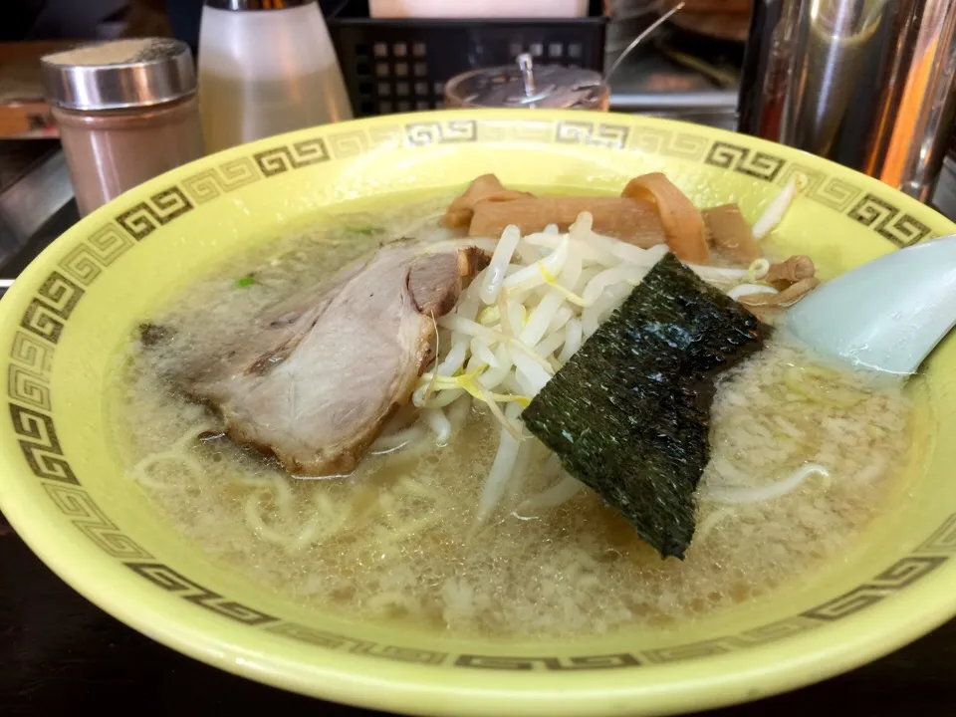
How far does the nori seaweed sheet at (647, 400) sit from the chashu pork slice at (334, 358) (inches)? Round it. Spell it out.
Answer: Three inches.
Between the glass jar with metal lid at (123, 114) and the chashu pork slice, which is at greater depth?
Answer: The glass jar with metal lid.
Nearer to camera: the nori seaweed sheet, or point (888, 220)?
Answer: The nori seaweed sheet.
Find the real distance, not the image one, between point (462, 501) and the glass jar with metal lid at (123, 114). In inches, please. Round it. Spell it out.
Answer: Seven inches.
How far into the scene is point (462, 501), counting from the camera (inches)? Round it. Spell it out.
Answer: Ten inches.
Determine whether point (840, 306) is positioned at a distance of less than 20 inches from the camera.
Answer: Yes.
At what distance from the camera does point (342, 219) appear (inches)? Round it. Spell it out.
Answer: Fourteen inches.
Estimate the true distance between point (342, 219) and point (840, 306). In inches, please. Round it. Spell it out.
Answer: Seven inches.
